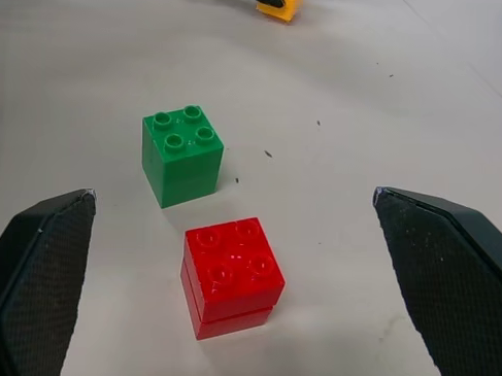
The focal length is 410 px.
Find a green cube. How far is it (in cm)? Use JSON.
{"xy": [182, 147], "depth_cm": 18.0}
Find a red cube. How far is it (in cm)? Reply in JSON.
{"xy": [233, 280], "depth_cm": 14.2}
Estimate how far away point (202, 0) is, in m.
0.331
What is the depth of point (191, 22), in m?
0.309
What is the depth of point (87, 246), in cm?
9.7
